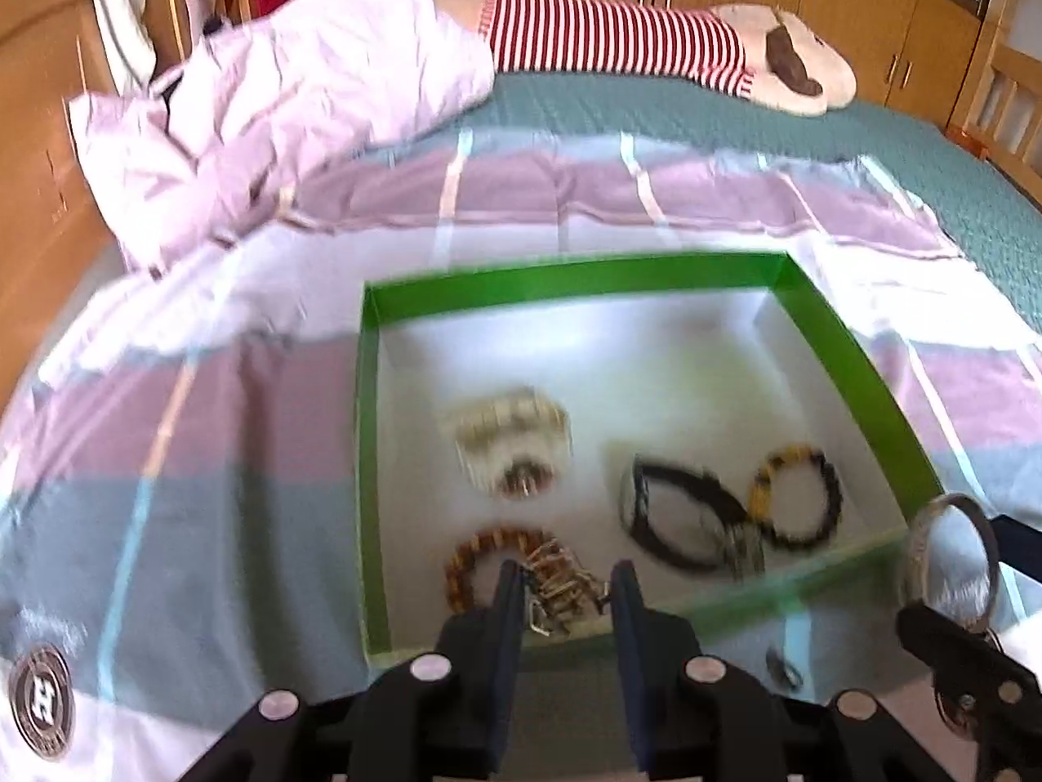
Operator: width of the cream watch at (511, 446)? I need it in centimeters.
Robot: About 5.9 centimeters.
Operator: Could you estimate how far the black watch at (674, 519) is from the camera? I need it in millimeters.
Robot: About 272 millimeters.
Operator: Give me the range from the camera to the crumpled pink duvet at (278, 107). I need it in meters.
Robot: About 0.413 meters.
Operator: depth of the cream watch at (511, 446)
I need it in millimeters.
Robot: About 246 millimeters.
